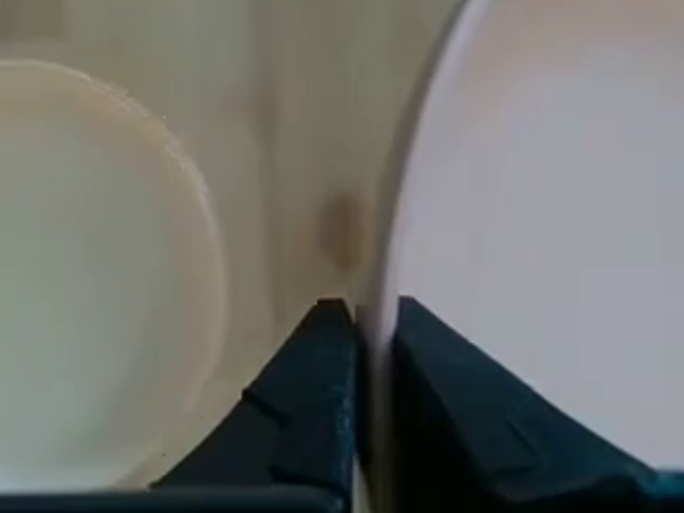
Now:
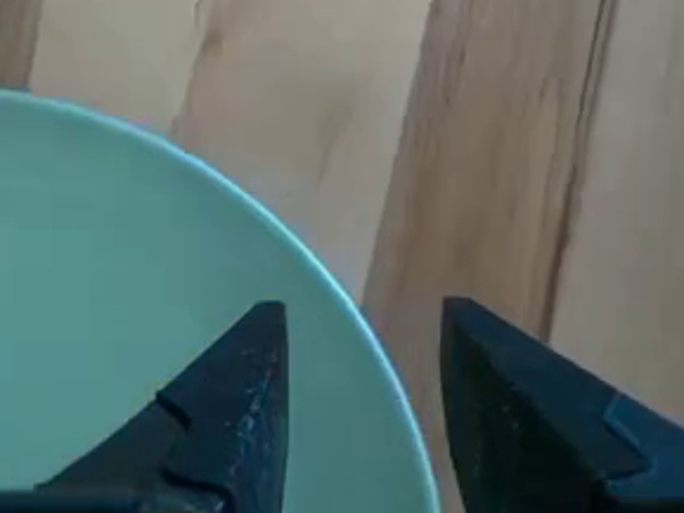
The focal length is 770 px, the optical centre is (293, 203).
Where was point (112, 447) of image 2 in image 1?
on the gripper
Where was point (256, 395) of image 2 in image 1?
on the gripper
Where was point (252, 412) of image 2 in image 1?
on the gripper
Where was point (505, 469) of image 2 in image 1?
on the gripper
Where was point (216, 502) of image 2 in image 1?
on the gripper
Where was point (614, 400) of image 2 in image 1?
on the gripper
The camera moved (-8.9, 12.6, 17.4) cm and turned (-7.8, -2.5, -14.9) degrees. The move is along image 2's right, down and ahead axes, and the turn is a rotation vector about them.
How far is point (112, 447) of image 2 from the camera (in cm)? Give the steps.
Same point in image 1: it moves with the camera, so can't triangulate
Depth by eye: about 6.5 cm
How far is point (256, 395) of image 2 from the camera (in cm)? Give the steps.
Same point in image 1: it moves with the camera, so can't triangulate
Depth by eye: about 7.4 cm
